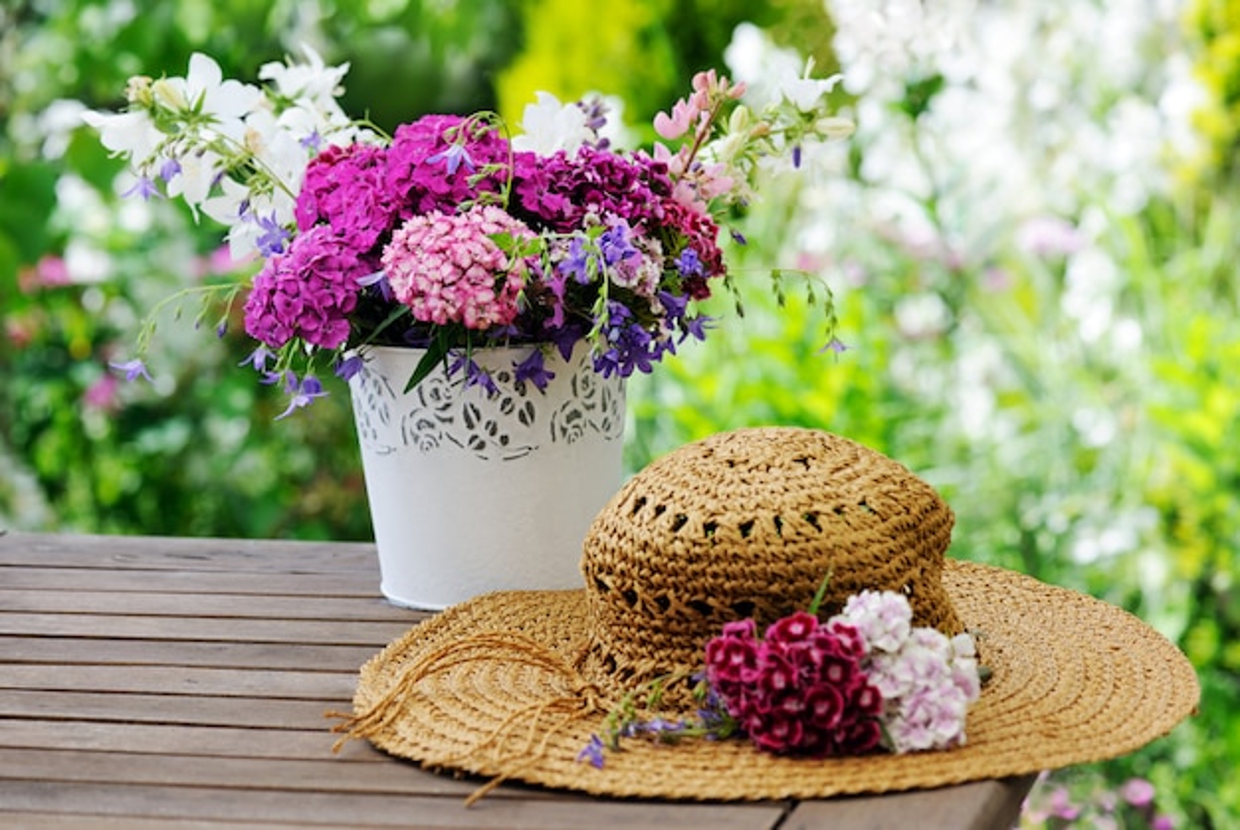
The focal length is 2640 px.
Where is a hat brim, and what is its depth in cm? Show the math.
Position in the image: (1009, 727)
Opposite edges: (355, 710), (1199, 692)
Size in pixels = sqrt((1199 - 355)^2 + (710 - 692)^2) = 844 px
Actual size ≈ 41.3 cm
Distance from the camera = focal length * actual size / size in pixels = 2640 * 41.3 / 844 = 129.2 cm
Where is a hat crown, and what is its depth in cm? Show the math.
Position in the image: (753, 543)
Opposite edges: (587, 587), (939, 500)
Size in pixels = sqrt((939 - 587)^2 + (587 - 500)^2) = 363 px
Actual size ≈ 17.8 cm
Distance from the camera = focal length * actual size / size in pixels = 2640 * 17.8 / 363 = 129.5 cm
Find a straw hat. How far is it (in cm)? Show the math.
Position in the image: (761, 571)
Opposite edges: (363, 672), (1153, 630)
Size in pixels = sqrt((1153 - 363)^2 + (672 - 630)^2) = 791 px
Actual size ≈ 39.0 cm
Distance from the camera = focal length * actual size / size in pixels = 2640 * 39.0 / 791 = 130.2 cm
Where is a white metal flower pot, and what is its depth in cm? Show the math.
Position in the image: (484, 472)
Opposite edges: (371, 512), (622, 426)
Size in pixels = sqrt((622 - 371)^2 + (512 - 426)^2) = 265 px
Actual size ≈ 15.1 cm
Distance from the camera = focal length * actual size / size in pixels = 2640 * 15.1 / 265 = 150.4 cm
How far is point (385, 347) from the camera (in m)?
1.471
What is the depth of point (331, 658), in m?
1.426
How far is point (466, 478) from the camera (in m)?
1.485
